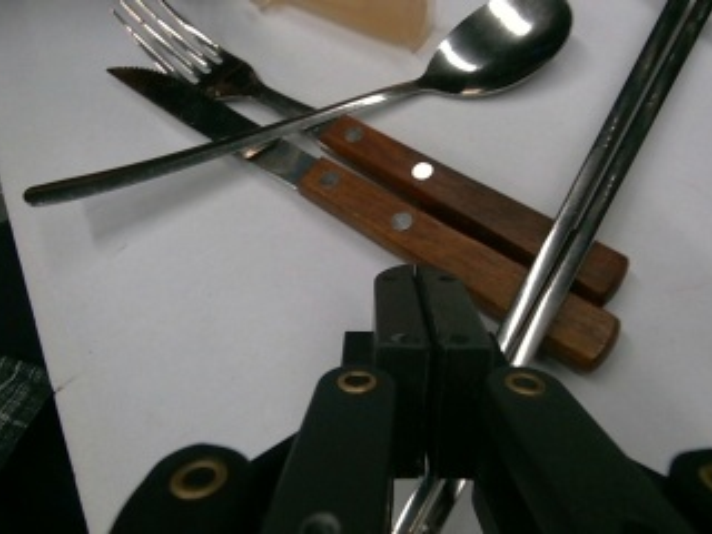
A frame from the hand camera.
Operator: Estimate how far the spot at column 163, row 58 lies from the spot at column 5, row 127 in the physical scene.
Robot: Estimated: 2.7 inches.
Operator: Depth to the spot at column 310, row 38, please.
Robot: Roughly 7.5 inches.
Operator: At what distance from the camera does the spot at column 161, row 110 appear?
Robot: 7.2 inches or so.
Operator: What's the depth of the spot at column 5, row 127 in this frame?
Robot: The depth is 7.5 inches.
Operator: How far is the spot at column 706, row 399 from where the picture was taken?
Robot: 4.4 inches, roughly.
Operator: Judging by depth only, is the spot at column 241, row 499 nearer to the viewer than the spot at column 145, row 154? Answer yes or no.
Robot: yes
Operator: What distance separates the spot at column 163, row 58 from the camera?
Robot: 7.5 inches from the camera.
